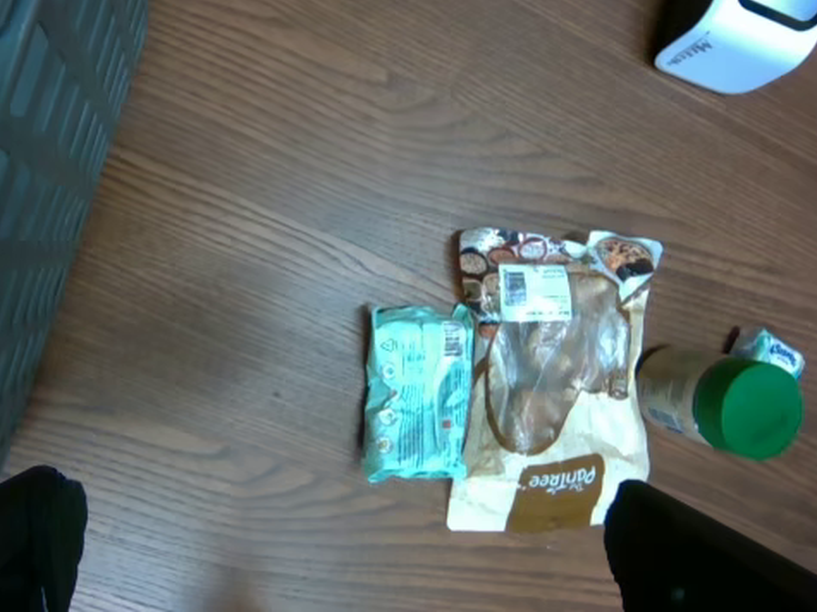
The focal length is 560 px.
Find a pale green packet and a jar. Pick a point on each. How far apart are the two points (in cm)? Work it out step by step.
Pale green packet: pixel (422, 339), depth ≈ 38.2 cm
Jar: pixel (721, 397), depth ≈ 36.4 cm
Gap in the image plane ≈ 19.9 cm
Depth gap = 38.2 - 36.4 = 1.8 cm
Distance = √(gap in the image plane² + depth gap²) = √(19.9² + 1.8²) = 20.0 cm
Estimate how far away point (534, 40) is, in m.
0.41
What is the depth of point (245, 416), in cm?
38.5
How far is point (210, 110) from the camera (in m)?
0.37
